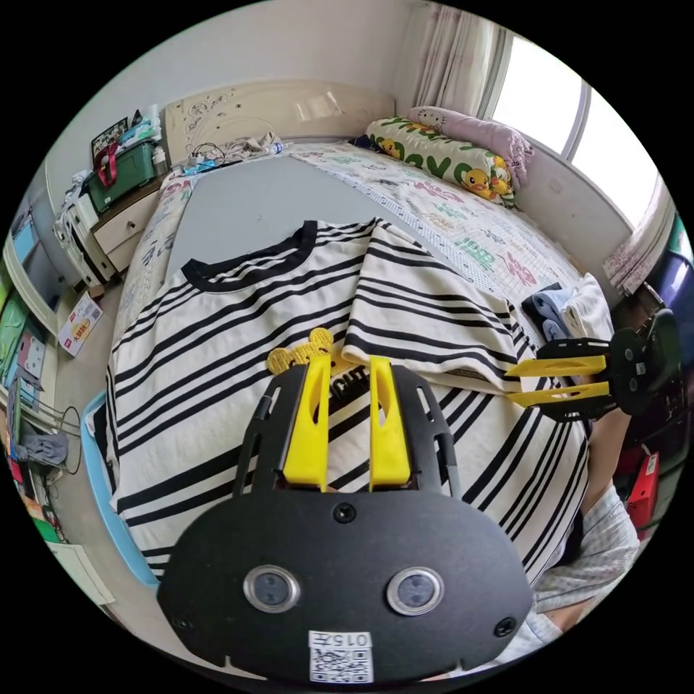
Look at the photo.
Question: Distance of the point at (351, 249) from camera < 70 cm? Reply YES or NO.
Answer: YES

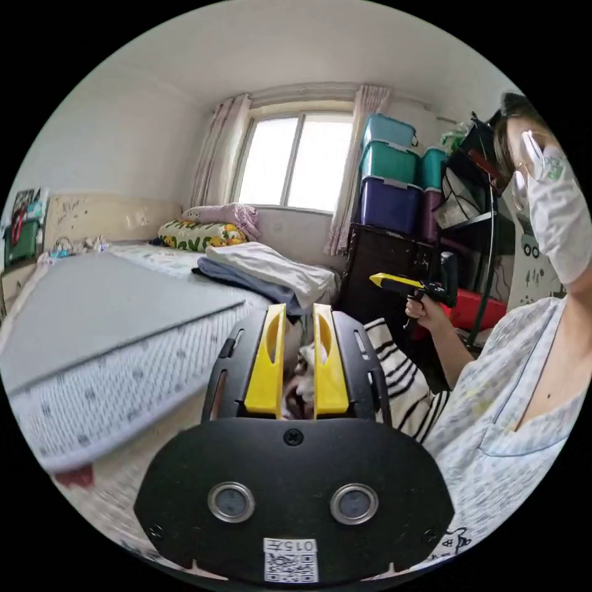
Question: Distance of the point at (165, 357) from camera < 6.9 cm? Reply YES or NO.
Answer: NO

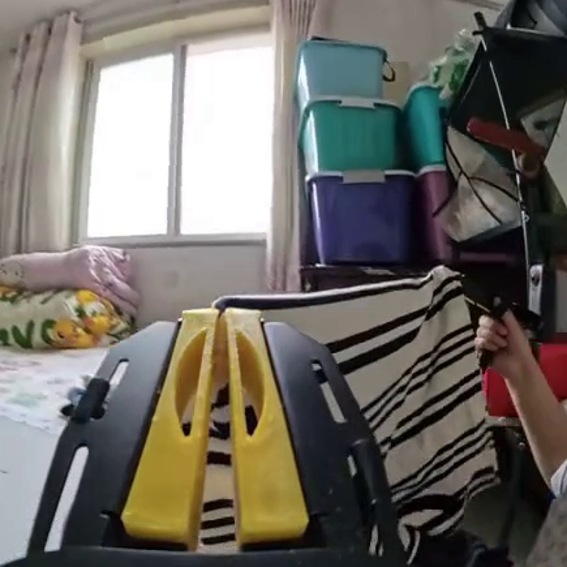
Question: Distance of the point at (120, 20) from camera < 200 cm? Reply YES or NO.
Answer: NO

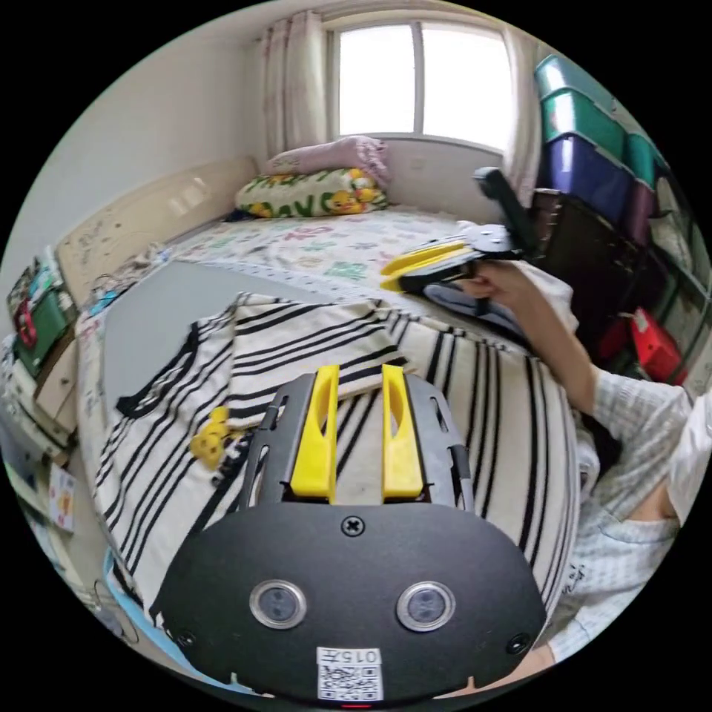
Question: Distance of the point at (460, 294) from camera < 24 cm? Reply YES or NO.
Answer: NO

